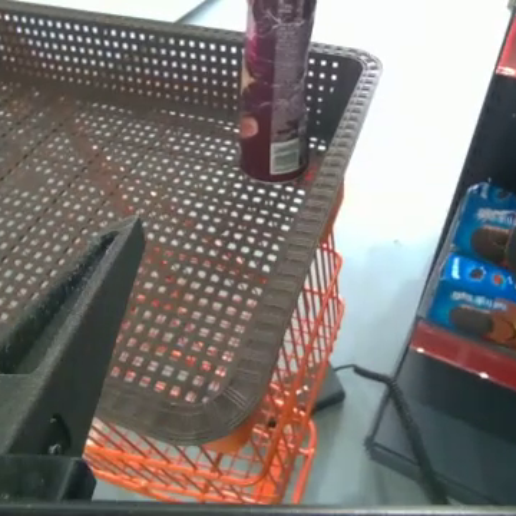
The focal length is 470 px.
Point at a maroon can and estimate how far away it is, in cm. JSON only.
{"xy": [267, 88], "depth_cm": 33.0}
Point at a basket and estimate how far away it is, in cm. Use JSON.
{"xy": [32, 119], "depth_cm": 48.0}
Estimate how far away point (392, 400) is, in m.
0.98
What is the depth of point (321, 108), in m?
0.44
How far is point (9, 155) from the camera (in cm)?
44.4
